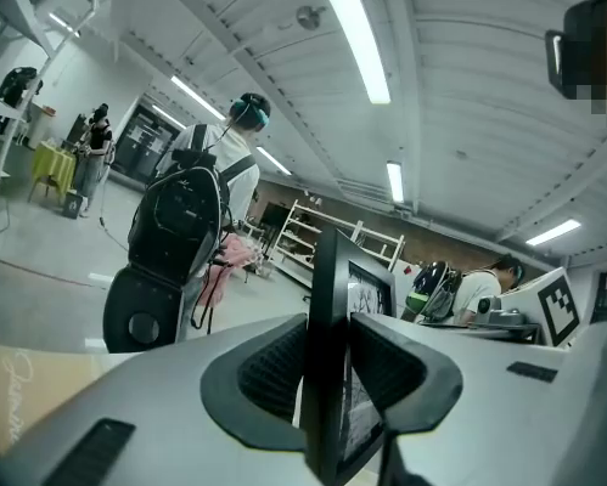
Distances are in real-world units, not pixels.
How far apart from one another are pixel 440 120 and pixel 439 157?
26.87 inches

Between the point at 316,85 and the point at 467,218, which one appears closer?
the point at 316,85

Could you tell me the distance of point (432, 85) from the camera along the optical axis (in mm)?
1111

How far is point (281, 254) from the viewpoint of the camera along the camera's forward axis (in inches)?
206.29

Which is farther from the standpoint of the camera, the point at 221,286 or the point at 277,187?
the point at 277,187

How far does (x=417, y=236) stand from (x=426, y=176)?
5.608ft

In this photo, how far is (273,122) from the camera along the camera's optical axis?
10.652 ft

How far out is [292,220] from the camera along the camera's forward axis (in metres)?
5.143

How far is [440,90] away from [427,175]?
163.6cm

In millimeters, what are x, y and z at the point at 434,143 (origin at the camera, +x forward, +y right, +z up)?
(1806, 1669, 1262)

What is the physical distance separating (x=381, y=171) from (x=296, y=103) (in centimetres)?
199.8

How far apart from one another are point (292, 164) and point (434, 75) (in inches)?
169.34

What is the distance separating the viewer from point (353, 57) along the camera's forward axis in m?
1.260

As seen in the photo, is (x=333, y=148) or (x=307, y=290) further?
(x=307, y=290)

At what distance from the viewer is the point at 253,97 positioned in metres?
0.708

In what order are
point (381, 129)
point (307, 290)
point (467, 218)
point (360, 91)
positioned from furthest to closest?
point (307, 290) > point (467, 218) > point (381, 129) > point (360, 91)

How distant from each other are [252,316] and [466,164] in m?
3.535

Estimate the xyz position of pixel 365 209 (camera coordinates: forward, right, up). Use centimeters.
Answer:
(451.5, 159.6, 85.8)

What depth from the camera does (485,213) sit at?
7.905ft

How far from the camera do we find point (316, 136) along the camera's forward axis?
10.210 ft

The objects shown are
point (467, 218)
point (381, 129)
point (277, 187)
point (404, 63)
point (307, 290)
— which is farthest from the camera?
point (277, 187)

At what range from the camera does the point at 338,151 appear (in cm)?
325.4

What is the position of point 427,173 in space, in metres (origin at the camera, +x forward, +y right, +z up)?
(2.460, 2.005, 1.123)
